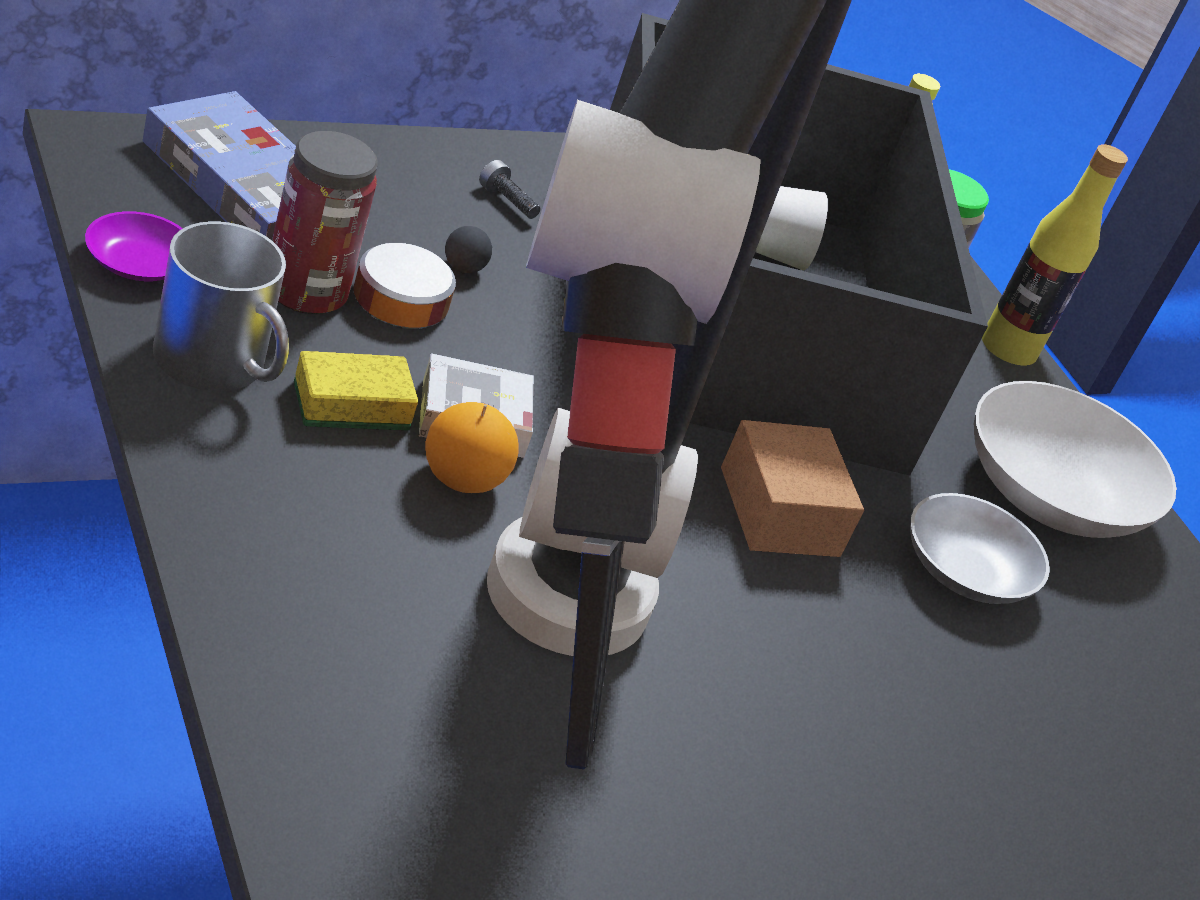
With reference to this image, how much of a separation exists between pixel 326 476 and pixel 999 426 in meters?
0.645

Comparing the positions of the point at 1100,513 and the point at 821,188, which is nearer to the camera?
the point at 1100,513

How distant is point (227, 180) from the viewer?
163.8cm

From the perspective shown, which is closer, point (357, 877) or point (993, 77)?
point (357, 877)

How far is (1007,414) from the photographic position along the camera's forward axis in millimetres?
1731

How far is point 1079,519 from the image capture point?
1.597 meters

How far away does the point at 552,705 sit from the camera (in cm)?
132.9

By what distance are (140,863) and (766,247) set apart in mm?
959

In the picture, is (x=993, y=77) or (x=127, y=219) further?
(x=993, y=77)

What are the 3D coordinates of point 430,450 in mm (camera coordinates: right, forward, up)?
(-131, 1446, 0)

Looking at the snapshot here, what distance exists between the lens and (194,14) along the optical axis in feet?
6.756

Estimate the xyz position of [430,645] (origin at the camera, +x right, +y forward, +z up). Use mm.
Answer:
(-121, 1339, -140)

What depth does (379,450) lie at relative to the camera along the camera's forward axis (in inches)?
58.38

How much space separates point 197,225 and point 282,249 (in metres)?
0.101

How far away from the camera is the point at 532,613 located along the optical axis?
4.434ft

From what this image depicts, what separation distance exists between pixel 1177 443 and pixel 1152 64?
31.43 inches

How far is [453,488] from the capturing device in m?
1.454
